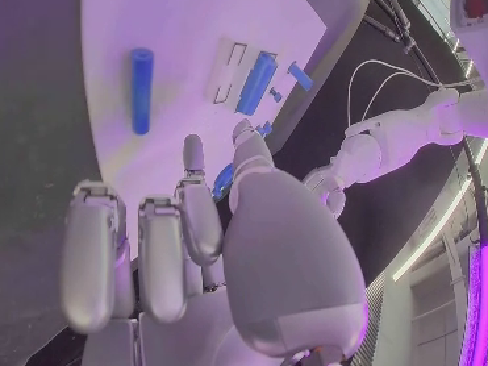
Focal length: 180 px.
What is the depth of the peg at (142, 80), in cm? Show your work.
Actual size ≈ 4.9 cm
Edge pixels: (142, 49), (142, 134)
Apparent size = 134 - 49 = 85 px
Depth = focal length × actual size / apparent size = 180 × 4.9 / 85 = 10.4 cm
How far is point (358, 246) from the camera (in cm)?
90.9
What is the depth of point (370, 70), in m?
0.51
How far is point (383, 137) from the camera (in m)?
0.30
